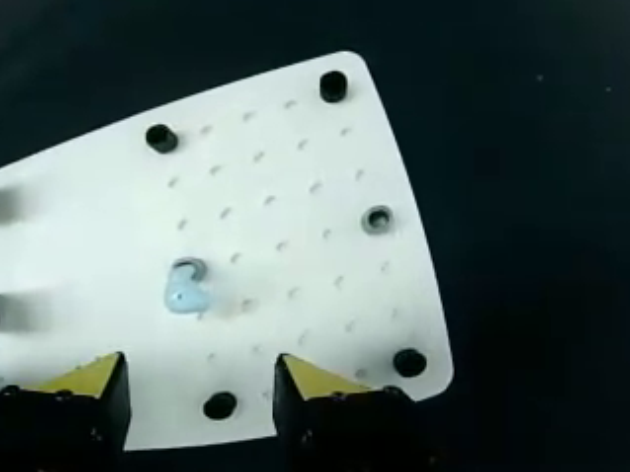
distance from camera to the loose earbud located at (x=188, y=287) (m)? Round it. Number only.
0.14
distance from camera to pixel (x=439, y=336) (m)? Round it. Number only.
0.17
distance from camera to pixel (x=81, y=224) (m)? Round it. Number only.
0.18
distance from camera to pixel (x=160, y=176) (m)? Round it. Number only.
0.18
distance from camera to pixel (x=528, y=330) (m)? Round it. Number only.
0.18
